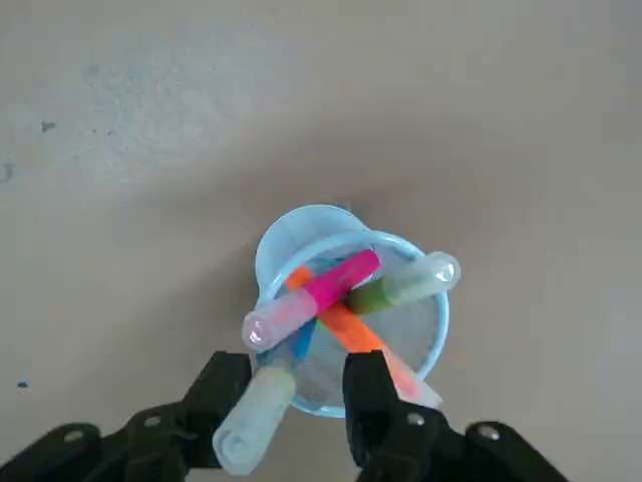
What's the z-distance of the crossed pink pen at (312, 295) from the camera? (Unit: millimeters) 174
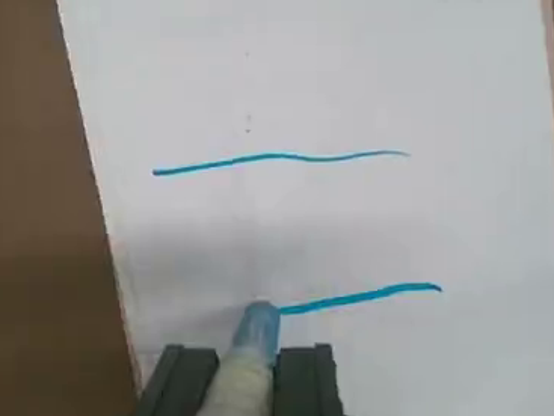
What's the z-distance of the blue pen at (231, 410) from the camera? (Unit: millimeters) 113
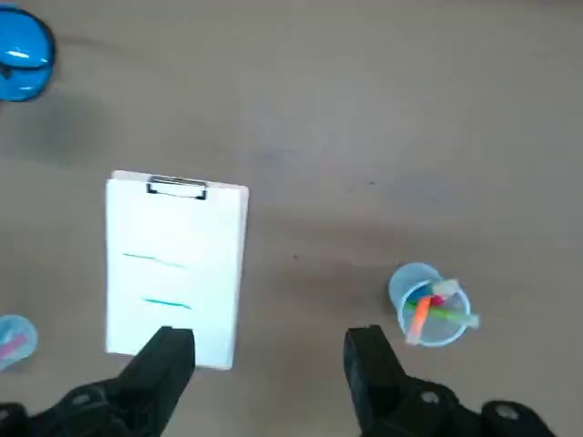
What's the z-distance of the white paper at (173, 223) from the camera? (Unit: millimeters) 555
